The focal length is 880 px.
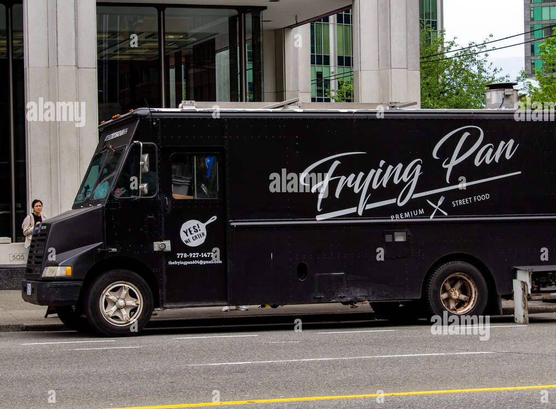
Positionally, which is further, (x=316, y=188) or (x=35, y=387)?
(x=316, y=188)

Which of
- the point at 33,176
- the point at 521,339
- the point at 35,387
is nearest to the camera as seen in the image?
the point at 35,387

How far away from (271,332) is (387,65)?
361 inches

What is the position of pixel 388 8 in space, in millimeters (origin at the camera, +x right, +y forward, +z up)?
(2531, 20173, 4496)

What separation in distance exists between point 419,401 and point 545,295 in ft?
27.2

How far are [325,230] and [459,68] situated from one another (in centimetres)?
3936

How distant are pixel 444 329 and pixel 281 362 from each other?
376 centimetres

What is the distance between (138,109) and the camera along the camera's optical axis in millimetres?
12424

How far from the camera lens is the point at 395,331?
41.6ft

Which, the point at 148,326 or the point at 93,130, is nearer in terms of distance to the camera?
the point at 148,326

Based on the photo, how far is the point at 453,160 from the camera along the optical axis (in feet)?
43.6

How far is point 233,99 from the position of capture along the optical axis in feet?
68.9

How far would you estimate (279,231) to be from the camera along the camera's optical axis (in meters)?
12.7

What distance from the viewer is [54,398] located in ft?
25.7

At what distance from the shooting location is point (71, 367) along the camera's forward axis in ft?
31.5

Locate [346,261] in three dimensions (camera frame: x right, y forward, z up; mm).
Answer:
(1000, 12898, -835)

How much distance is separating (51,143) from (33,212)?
5.73 ft

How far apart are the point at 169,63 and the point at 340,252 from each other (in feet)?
29.8

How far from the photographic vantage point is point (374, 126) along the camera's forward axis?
13109mm

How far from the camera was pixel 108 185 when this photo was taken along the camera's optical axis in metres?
12.4

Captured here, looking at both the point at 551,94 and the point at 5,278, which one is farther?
the point at 551,94

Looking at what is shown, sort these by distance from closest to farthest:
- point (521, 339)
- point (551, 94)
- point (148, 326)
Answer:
point (521, 339), point (148, 326), point (551, 94)

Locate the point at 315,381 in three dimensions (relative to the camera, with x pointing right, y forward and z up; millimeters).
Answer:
(364, 8532, -1721)
